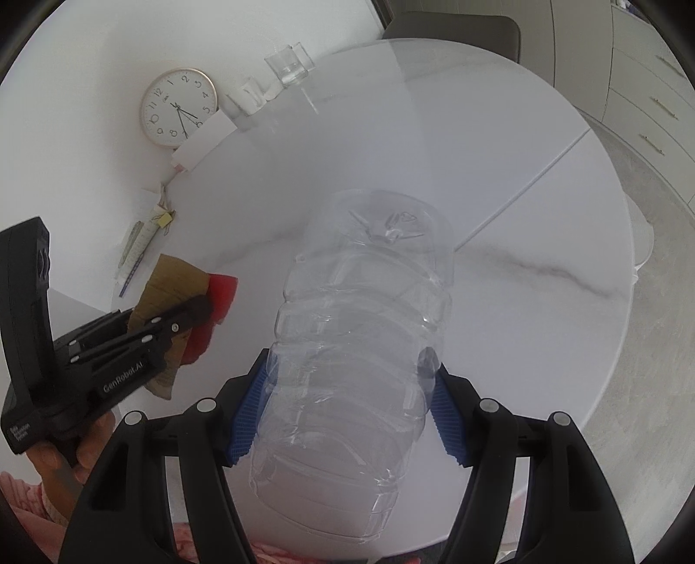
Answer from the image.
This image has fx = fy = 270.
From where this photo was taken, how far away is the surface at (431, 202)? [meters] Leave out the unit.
0.295
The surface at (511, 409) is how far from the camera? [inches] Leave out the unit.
7.5
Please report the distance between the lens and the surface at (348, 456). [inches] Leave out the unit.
4.7
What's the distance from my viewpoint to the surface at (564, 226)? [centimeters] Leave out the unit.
21.8
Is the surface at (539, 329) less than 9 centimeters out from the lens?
no
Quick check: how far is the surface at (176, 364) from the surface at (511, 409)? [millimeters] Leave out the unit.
292
